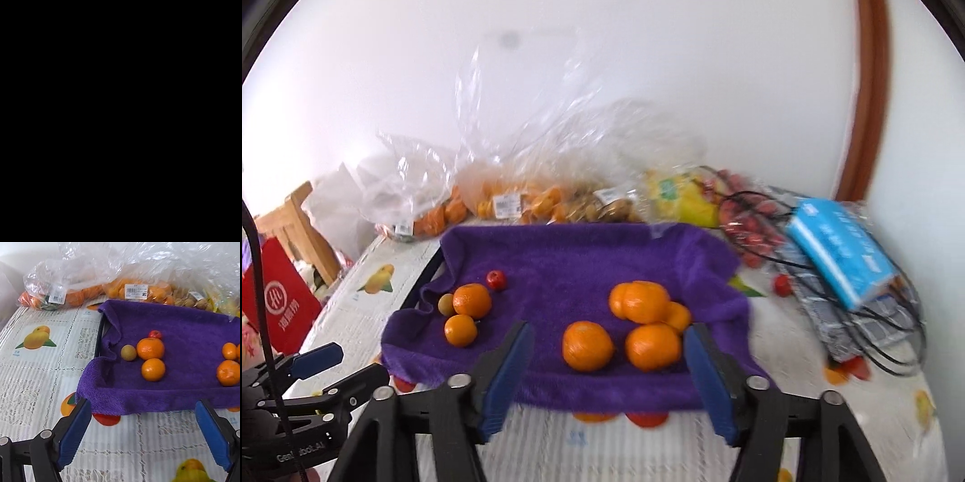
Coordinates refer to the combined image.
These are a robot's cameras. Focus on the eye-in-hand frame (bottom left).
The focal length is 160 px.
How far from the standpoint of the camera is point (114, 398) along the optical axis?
184 mm

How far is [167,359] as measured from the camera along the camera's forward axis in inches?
10.37

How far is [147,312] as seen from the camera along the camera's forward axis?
32.3 cm

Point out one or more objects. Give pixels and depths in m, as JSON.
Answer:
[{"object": "purple towel", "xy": [188, 335], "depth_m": 0.306}]

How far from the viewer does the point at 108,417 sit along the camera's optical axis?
202mm

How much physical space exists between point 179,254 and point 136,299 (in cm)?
19.2

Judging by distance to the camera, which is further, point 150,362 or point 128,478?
point 150,362

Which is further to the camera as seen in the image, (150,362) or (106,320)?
(106,320)

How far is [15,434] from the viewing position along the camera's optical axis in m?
0.173

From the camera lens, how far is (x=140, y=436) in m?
0.186

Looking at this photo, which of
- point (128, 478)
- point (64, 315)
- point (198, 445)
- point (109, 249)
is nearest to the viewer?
point (128, 478)

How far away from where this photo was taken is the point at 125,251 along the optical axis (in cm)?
26.1

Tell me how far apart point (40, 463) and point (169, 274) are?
38.2 cm

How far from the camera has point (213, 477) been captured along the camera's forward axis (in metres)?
0.141

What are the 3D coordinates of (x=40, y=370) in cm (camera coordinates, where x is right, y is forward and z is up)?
(-13.0, 24.3, -1.4)

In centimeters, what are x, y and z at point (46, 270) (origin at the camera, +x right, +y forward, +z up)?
(-15.2, 26.4, 17.7)

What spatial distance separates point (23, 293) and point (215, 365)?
1.560 ft

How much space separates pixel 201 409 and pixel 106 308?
0.252 metres
